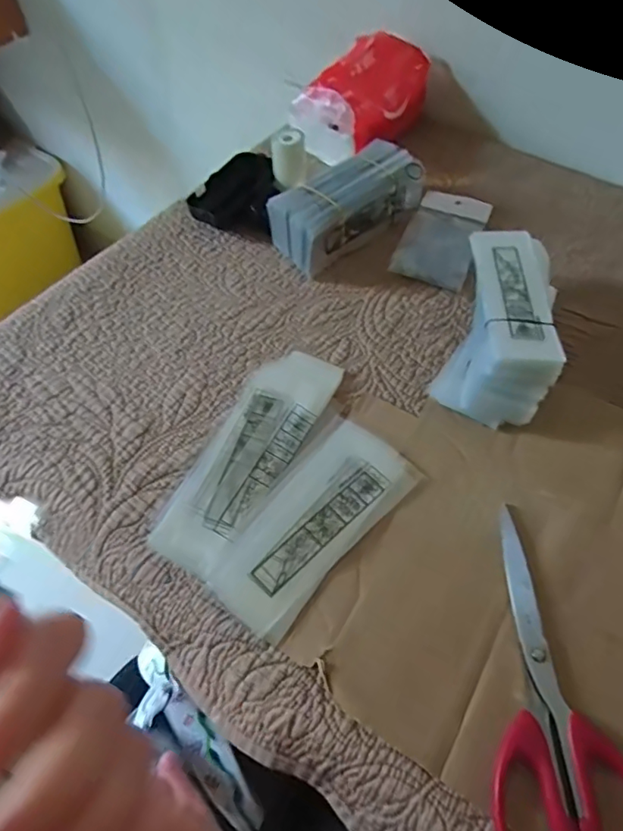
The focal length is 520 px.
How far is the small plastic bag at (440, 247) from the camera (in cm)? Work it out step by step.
Opposite edges: (464, 195), (429, 284)
Physical size ≈ 9.4 cm
Apparent size = √((464 − 429)² + (284 − 195)²) = 96 px
Distance from the camera = focal length × physical size ÷ apparent size = 520 × 9.4 ÷ 96 = 50.9 cm
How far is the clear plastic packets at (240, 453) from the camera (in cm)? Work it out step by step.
Opposite edges: (318, 358), (180, 567)
Physical size ≈ 18.5 cm
Apparent size = √((318 − 180)² + (567 − 358)²) = 250 px
Distance from the camera = focal length × physical size ÷ apparent size = 520 × 18.5 ÷ 250 = 38.5 cm
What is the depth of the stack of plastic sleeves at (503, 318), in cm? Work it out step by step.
Opposite edges: (530, 235), (480, 423)
Physical size ≈ 15.8 cm
Apparent size = √((530 − 480)² + (423 − 235)²) = 195 px
Distance from the camera = focal length × physical size ÷ apparent size = 520 × 15.8 ÷ 195 = 42.1 cm
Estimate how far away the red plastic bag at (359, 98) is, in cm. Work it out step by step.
Opposite edges: (308, 152), (420, 48)
Physical size ≈ 16.9 cm
Apparent size = √((420 − 308)² + (152 − 48)²) = 153 px
Distance from the camera = focal length × physical size ÷ apparent size = 520 × 16.9 ÷ 153 = 57.4 cm
